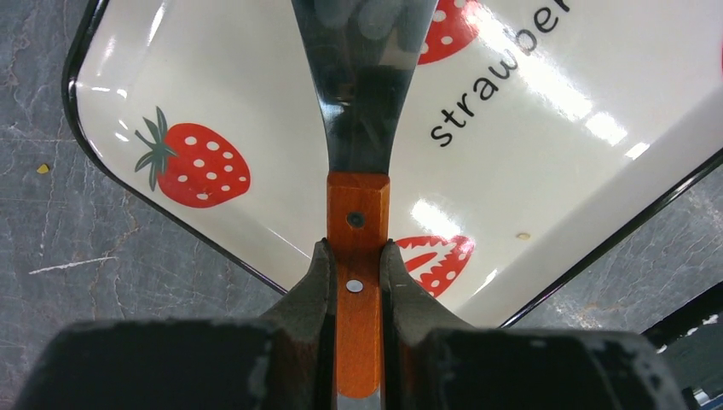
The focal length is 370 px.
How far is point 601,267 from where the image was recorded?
21.5cm

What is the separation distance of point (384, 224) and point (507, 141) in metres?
0.091

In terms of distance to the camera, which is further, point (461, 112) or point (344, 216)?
point (461, 112)

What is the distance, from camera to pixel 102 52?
17.6 cm

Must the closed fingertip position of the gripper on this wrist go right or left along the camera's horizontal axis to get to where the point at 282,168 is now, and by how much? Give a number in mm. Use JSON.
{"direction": "left", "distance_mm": 44}

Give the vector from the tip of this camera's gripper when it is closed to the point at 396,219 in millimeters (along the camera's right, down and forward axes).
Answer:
(18, -11, 59)

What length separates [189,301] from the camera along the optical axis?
0.249 m

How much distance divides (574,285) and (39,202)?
33.1 centimetres

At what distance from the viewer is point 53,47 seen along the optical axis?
0.189 m

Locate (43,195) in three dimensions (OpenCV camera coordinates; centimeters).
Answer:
(-19.9, -0.7, 22.4)

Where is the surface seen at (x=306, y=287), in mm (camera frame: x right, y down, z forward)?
(-16, 21, 97)

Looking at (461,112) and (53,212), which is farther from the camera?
(53,212)

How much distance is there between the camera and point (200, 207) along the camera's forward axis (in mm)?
208

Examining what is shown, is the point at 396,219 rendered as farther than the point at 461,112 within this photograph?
Yes

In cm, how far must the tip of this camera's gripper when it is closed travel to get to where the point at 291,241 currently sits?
8.2

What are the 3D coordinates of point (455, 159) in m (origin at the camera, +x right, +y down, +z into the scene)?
(0.046, -0.025, 0.193)

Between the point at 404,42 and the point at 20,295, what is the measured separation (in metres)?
0.315

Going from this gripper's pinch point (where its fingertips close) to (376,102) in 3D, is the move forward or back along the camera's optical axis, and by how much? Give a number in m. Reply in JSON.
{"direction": "back", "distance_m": 0.026}

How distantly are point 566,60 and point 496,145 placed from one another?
49 mm

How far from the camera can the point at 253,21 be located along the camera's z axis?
17.4 centimetres

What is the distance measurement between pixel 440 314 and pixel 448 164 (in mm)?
124

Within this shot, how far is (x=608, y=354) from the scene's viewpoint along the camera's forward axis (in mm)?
32

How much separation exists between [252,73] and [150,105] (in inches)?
2.34

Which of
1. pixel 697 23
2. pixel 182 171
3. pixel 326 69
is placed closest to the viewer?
pixel 326 69

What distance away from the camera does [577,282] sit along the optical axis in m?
0.219

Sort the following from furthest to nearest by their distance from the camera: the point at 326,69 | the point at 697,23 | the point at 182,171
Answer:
the point at 182,171
the point at 697,23
the point at 326,69

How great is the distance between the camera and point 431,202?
20.3 cm
